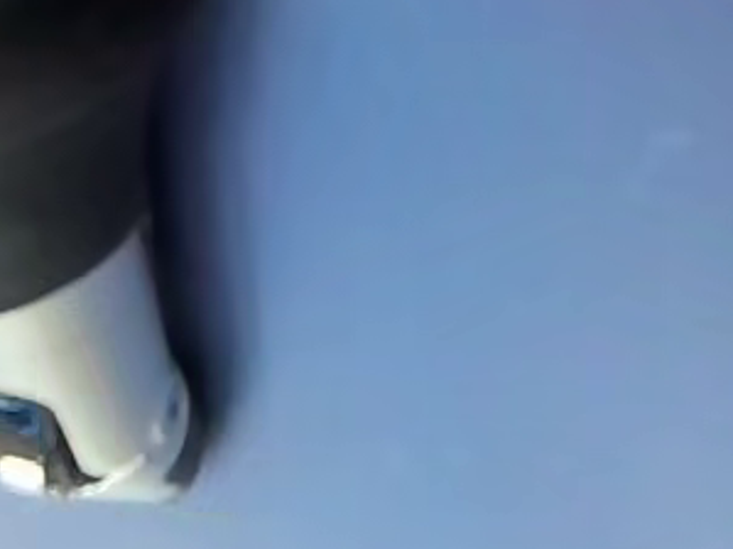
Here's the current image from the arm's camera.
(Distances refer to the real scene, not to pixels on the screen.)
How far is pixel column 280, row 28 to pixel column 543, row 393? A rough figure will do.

2 inches

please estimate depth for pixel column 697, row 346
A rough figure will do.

3 inches

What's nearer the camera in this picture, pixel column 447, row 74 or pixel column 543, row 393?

pixel column 447, row 74

